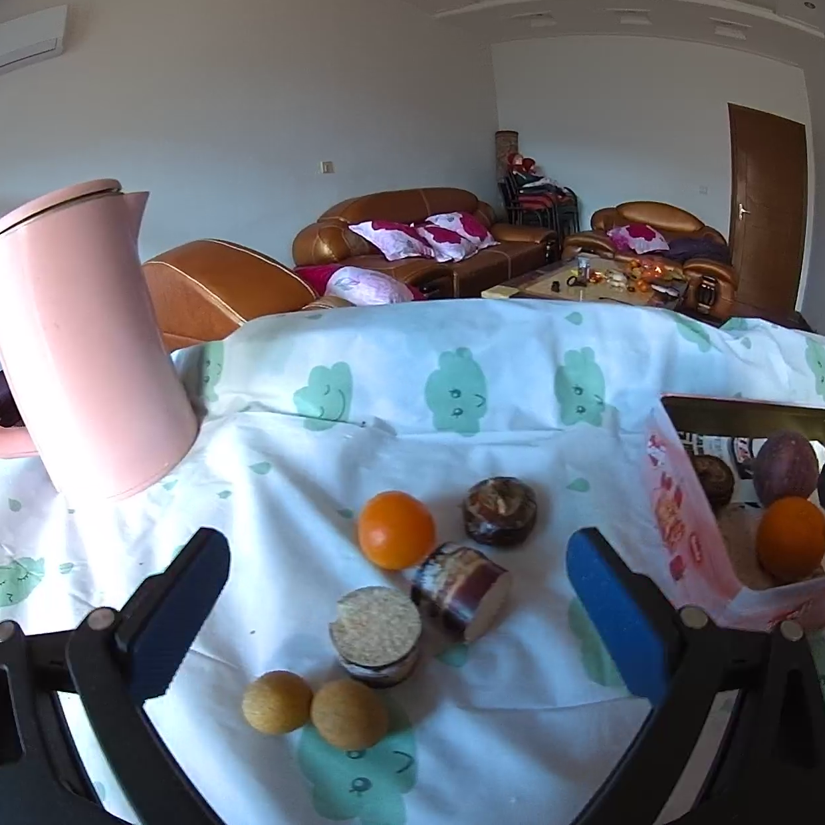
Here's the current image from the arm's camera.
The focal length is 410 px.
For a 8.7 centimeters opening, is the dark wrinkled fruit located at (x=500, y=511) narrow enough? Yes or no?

Yes.

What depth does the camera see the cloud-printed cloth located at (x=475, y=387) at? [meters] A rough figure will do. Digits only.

0.29

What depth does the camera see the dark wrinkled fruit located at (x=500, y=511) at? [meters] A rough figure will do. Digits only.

0.19

